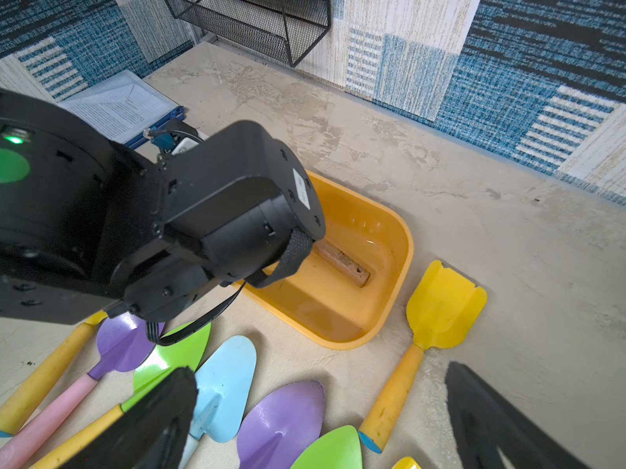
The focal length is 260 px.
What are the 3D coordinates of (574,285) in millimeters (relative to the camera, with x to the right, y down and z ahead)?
(340, 62, 335)

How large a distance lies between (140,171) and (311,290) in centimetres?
25.1

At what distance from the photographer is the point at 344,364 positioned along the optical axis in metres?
0.302

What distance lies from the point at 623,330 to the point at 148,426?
0.477 meters

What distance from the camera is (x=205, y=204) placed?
113 mm

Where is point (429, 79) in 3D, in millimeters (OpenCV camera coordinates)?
(206, -258, 462)

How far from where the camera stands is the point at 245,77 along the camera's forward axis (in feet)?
1.943

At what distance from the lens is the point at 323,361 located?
0.305 meters

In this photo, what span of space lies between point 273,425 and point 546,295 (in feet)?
1.181

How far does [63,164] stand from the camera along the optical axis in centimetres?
10.2

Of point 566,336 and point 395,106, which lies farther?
point 395,106

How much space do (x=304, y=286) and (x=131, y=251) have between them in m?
0.256

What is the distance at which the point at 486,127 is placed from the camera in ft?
1.508

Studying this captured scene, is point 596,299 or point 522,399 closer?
point 522,399

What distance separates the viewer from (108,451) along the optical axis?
2.43 inches

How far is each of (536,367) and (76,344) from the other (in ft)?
1.710

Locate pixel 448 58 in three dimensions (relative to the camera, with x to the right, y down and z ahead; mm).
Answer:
(222, -268, 423)

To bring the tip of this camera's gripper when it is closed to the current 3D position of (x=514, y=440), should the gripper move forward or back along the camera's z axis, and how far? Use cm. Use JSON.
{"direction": "back", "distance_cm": 3.3}

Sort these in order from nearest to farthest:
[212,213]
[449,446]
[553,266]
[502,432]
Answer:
[502,432] → [212,213] → [449,446] → [553,266]

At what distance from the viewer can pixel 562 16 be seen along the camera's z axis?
12.60 inches

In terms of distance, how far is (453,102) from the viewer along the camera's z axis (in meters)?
0.464

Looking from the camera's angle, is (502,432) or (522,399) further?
(522,399)

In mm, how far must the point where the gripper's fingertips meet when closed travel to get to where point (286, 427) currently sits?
223

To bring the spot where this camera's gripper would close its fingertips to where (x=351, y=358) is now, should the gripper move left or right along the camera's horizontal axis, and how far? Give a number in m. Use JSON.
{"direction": "right", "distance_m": 0.042}

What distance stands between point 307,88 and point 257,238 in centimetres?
51.6

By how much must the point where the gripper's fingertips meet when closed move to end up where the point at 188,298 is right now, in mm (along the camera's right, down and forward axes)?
(-67, -19, 43)

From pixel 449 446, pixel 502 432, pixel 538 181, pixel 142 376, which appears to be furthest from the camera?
pixel 538 181
